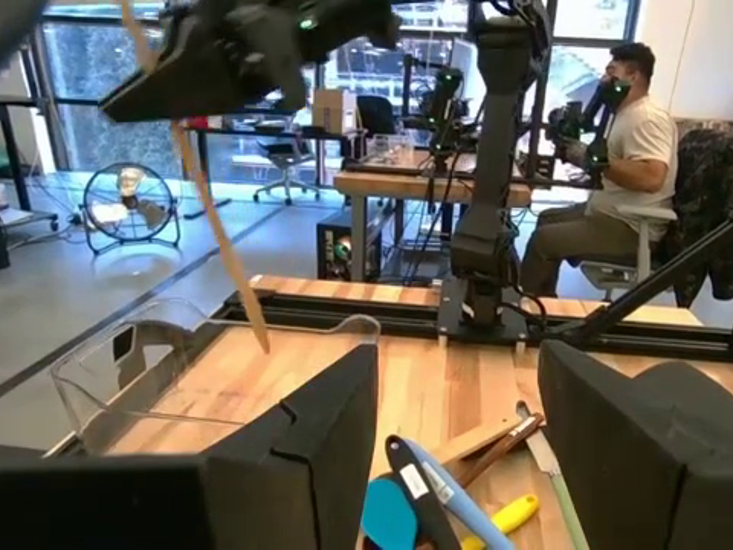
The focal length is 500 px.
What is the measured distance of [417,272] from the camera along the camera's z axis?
2.80 m

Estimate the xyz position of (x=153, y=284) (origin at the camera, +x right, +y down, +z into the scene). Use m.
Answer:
(-1.262, 0.061, 3.095)

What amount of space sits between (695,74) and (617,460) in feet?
15.99

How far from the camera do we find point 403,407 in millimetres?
546

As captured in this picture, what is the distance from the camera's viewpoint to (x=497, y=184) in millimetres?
626

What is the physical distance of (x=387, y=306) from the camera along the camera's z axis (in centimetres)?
76.2

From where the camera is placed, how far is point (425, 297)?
811 mm

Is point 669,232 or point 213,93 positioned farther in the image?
point 669,232

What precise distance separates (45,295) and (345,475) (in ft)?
11.04

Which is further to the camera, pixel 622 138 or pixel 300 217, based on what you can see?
pixel 300 217

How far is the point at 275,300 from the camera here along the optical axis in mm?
784

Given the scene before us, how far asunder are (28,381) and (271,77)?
2.37 metres

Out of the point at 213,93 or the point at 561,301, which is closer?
the point at 213,93

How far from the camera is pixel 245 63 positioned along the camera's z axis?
31.2 cm

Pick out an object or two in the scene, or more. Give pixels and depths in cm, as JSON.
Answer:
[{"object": "person", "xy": [629, 138], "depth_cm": 187.8}]

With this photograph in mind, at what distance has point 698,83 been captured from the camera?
3801mm

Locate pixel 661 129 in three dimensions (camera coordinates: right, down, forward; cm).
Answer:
(115.8, -57.3, 182.2)

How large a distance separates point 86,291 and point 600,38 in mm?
4311
